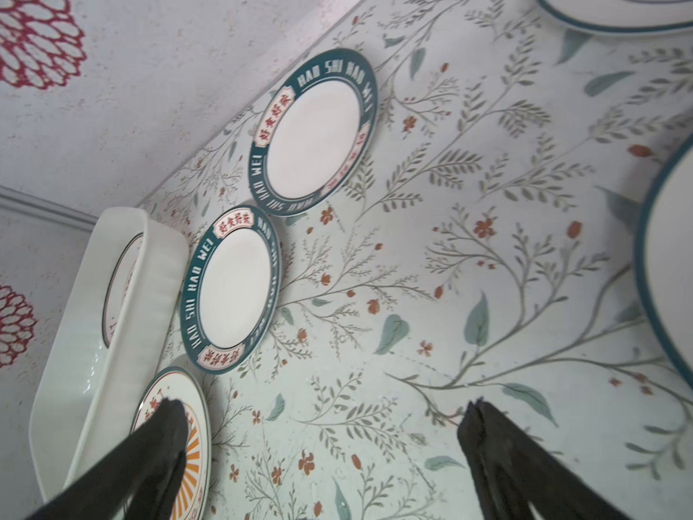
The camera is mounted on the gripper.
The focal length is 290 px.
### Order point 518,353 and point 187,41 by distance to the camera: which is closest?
point 518,353

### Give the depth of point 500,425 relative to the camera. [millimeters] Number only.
83

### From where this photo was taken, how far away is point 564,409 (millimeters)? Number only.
162

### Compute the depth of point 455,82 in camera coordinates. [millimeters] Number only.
242

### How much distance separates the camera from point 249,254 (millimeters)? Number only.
335

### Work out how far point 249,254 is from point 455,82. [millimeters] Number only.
260

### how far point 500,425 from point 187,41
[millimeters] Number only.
512

